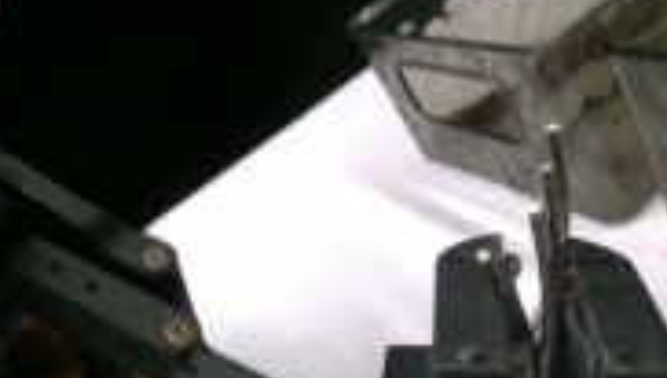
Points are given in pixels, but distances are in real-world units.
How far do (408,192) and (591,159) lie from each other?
0.430 ft

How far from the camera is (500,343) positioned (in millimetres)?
75

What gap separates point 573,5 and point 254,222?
0.704 feet

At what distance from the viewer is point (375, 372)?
0.955 ft

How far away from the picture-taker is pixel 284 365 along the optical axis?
328 mm

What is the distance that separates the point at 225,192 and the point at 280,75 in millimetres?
665

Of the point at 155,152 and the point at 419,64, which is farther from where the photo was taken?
the point at 155,152

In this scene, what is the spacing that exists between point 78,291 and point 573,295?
0.130 meters

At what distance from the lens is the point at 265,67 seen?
3.790 ft

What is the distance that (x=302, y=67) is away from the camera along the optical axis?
1174mm

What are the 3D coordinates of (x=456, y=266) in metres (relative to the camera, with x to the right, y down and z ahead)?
(0.015, 0.009, 0.094)

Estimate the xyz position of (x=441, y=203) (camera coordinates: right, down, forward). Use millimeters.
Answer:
(50, 7, 363)

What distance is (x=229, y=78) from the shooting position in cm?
113.9

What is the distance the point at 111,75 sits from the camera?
1087 millimetres

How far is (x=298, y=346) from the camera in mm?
333

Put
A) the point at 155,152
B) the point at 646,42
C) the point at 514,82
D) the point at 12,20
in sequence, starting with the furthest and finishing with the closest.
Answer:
the point at 155,152 → the point at 12,20 → the point at 514,82 → the point at 646,42

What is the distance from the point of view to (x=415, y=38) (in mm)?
319

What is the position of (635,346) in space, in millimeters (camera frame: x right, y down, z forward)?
(29, 15, 72)

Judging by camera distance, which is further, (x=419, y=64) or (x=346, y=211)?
(x=346, y=211)

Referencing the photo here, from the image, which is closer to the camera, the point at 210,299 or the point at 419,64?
the point at 419,64

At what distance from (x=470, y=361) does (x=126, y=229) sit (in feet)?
0.458

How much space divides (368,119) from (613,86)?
0.243 m

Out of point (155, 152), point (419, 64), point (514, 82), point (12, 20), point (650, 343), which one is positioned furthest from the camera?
point (155, 152)
